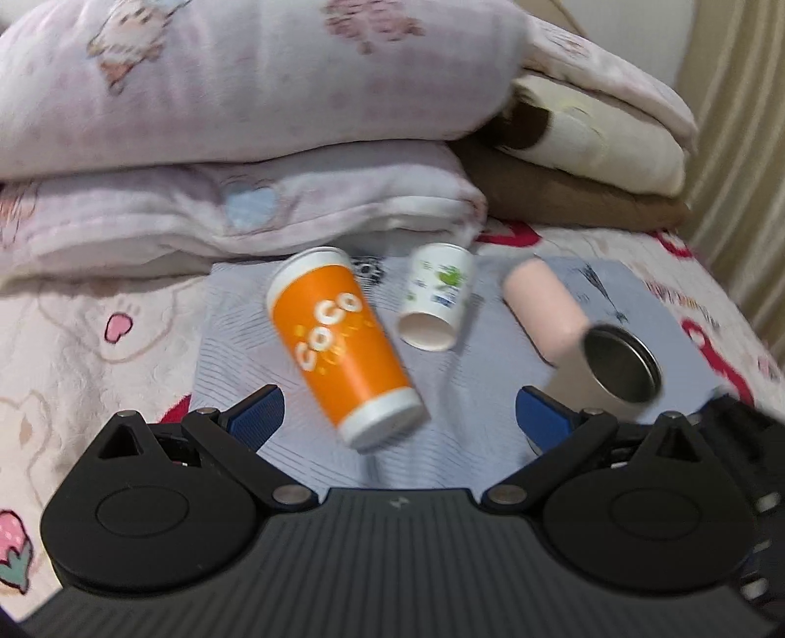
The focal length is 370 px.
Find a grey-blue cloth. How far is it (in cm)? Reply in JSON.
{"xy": [470, 444], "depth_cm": 26.2}
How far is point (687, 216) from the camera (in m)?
0.67
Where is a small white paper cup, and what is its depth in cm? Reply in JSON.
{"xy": [437, 293], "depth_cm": 30.0}
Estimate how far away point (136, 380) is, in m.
0.26
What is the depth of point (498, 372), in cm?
32.0
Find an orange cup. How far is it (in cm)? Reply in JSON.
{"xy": [323, 317], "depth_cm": 24.2}
